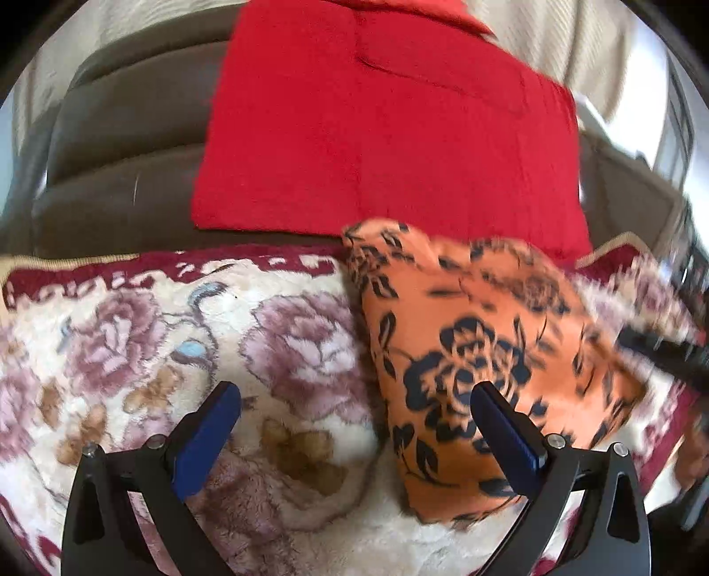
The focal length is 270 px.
Let me know the depth of the floral plush blanket seen at <222, 336>. Use a full sentence. In camera coordinates, the floral plush blanket seen at <222, 336> has a depth of 19.8 centimeters.
Let me know the depth of the red cushion seen at <381, 128>. Use a full sentence. Relative to the camera, the red cushion seen at <381, 128> sits at a depth of 37.0 centimeters.
How far does the camera sit from pixel <310, 160>? Tell me briefly. In camera coordinates, pixel <310, 160> has a depth of 35.3 centimeters.
